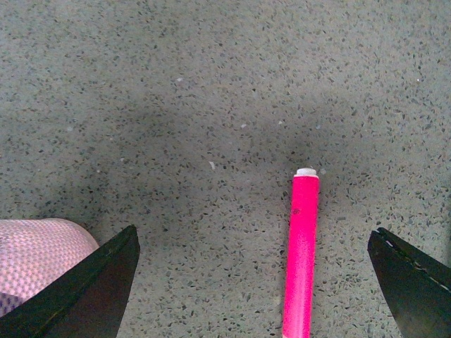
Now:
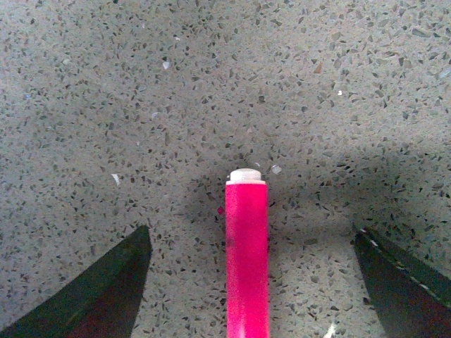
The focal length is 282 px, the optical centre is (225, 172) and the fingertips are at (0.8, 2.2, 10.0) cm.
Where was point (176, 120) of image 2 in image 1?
[259, 132]
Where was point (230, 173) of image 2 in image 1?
[297, 170]
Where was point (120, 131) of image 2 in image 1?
[218, 133]
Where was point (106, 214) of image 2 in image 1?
[202, 188]
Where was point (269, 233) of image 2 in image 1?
[316, 211]
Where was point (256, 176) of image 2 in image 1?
[313, 172]
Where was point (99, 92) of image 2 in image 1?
[204, 104]
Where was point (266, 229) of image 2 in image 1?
[316, 207]
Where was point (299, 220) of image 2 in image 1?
[335, 205]
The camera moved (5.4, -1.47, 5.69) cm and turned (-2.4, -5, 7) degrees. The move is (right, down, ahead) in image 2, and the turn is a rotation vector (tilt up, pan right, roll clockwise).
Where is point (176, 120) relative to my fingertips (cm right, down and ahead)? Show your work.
Same point in image 1: (259, 132)
Lens distortion: small
With the camera's turn undone = (259, 132) rotated by (2.4, 5, -7) degrees = (279, 114)
Parallax in x = 279 - 176 = 103 px
Pixels from centre = 279 - 225 = 54 px
Depth = (focal length · move right - pixels from centre · move ahead) / parallax = (282 · 5.4 - 54 · 5.69) / 103 = (1522.8 - 307.26) / 103 = 1215.54 / 103 = 11.8 cm
Right of the camera = (x - centre x) · depth / focal length = (176 - 225) · 11.8 / 282 = -2.1 cm
Down from the camera = (y - centre y) · depth / focal length = (120 - 172) · 11.8 / 282 = -2.2 cm
From the fingertips = (right, down, depth) - fingertips = (-2.1, -2.2, 11.8) - (0.8, 2.2, 10.0) = (-2.9, -4.4, 1.8) cm
Would closing now pinch that exact spot? no
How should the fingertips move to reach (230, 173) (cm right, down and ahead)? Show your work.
Same point in image 1: (297, 170)
Lens distortion: small
With the camera's turn undone = (297, 170) rotated by (2.4, 5, -7) degrees = (322, 147)
Parallax in x = 322 - 230 = 92 px
Pixels from centre = 322 - 225 = 97 px
Depth = (focal length · move right - pixels from centre · move ahead) / parallax = (282 · 5.4 - 97 · 5.69) / 92 = (1522.8 - 551.93) / 92 = 970.87 / 92 = 10.6 cm
Right of the camera = (x - centre x) · depth / focal length = (230 - 225) · 10.6 / 282 = 0.2 cm
Down from the camera = (y - centre y) · depth / focal length = (173 - 172) · 10.6 / 282 = 0.0 cm
From the fingertips = (right, down, depth) - fingertips = (0.2, 0.0, 10.6) - (0.8, 2.2, 10.0) = (-0.6, -2.2, 0.6) cm
Would closing now pinch that exact spot? no
